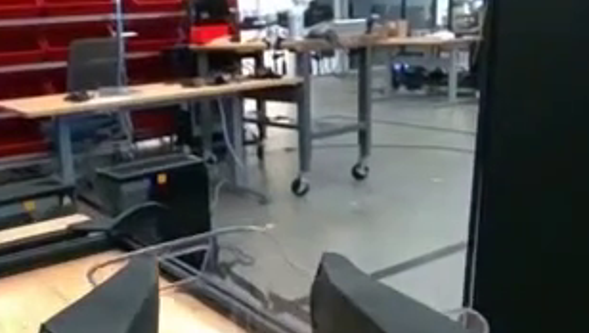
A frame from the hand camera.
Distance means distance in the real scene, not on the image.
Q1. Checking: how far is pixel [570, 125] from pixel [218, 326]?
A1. Around 104.2 centimetres.

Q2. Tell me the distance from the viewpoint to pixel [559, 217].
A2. Around 144.4 centimetres.

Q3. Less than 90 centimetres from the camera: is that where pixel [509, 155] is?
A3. Nope.

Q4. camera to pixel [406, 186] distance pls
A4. Around 406.1 centimetres.

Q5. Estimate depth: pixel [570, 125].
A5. Around 139.5 centimetres.

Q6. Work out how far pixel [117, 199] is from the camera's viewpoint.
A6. Around 257.5 centimetres.

